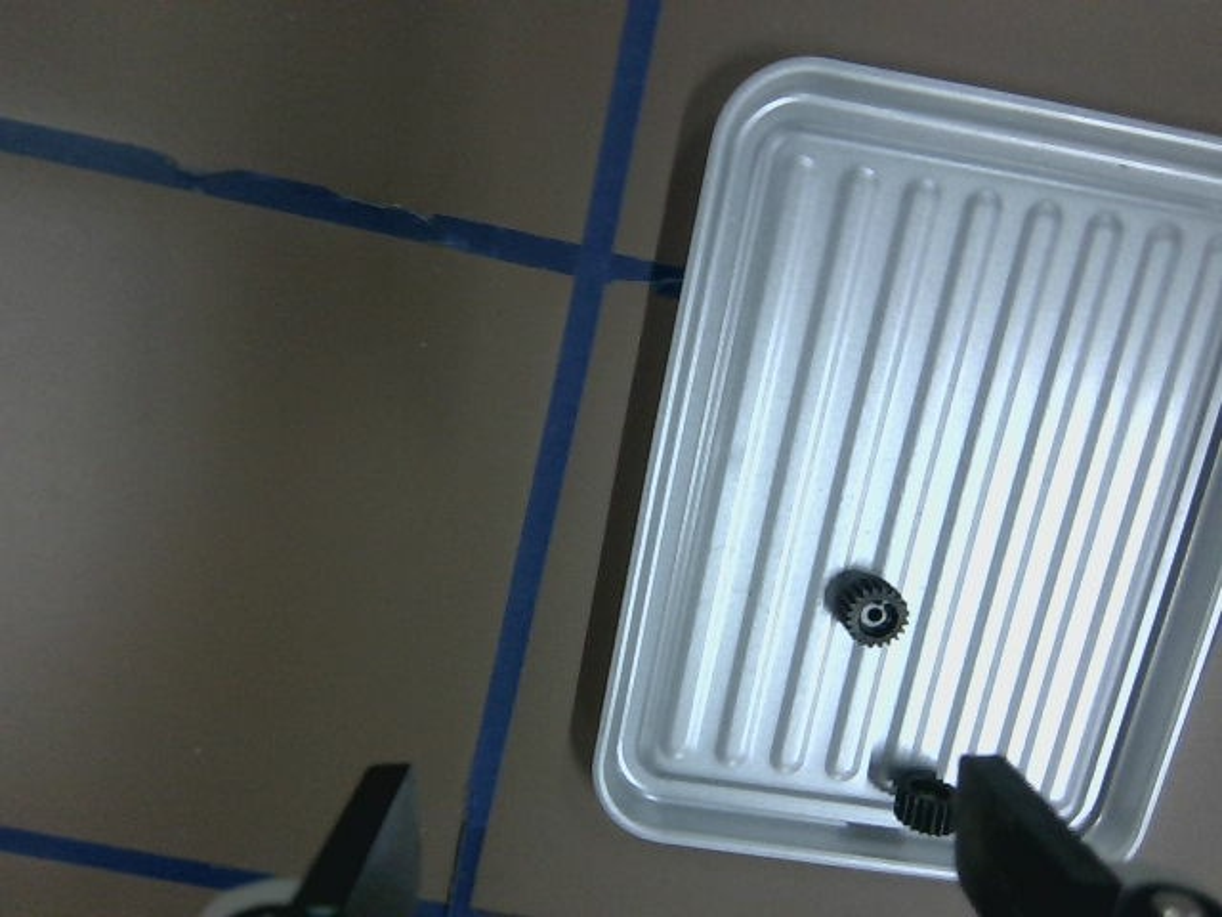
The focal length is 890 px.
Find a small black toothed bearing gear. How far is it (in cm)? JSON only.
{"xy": [871, 610], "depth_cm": 30.3}
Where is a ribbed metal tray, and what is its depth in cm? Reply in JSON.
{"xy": [944, 383], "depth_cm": 29.1}
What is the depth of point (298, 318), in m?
0.282
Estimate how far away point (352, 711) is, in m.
0.309
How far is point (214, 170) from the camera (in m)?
0.272
